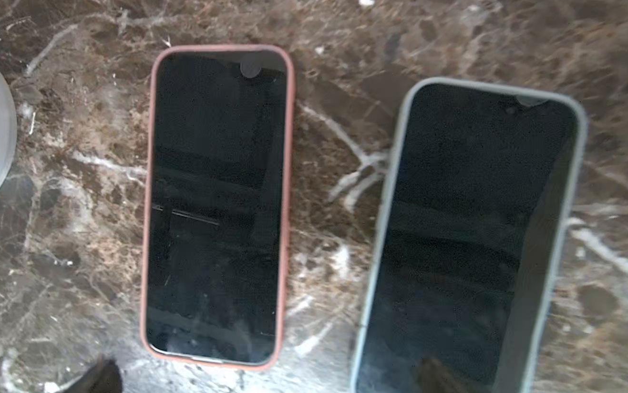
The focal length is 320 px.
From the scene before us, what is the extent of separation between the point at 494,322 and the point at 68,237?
22.3cm

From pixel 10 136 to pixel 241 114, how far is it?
14.0 centimetres

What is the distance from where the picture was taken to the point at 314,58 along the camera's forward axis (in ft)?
0.542

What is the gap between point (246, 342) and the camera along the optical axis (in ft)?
0.518

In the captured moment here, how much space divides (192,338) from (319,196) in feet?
0.310

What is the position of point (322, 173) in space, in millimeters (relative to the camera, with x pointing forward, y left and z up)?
(166, -3, 11)

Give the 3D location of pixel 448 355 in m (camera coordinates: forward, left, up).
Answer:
(0.157, -0.060, -0.067)

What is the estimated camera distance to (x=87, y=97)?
0.166m

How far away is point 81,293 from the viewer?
168 millimetres

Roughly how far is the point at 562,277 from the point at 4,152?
0.975ft

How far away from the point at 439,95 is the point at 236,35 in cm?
10.5

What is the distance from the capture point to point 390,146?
0.165 metres

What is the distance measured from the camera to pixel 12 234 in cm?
16.8

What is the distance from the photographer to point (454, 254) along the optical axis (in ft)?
0.510

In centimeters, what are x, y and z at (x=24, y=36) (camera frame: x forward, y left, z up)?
(16.6, 17.2, 8.8)

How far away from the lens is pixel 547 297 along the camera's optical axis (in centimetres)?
15.4

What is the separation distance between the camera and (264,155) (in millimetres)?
159

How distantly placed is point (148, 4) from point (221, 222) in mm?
121
